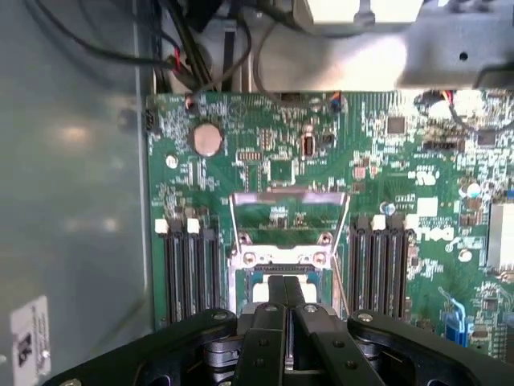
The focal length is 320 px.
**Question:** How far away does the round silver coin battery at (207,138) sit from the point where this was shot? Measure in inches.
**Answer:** 7.9 in

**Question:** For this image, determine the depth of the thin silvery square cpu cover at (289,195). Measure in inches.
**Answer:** 8.2 in

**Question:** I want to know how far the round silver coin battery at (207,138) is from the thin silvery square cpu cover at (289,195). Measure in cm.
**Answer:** 6.4 cm

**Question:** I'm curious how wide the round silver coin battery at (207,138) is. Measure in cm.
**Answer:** 1.8 cm

